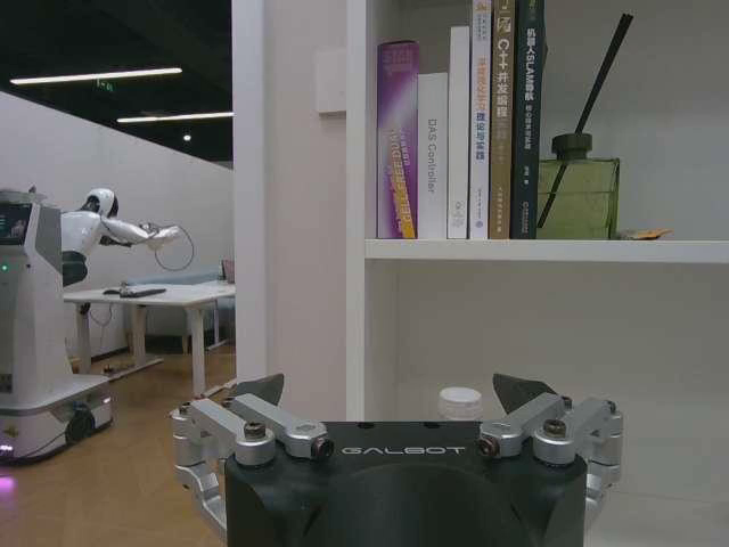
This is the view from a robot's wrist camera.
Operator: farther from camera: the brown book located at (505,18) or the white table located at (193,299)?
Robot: white table
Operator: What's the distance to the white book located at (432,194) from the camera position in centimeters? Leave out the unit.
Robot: 45.8
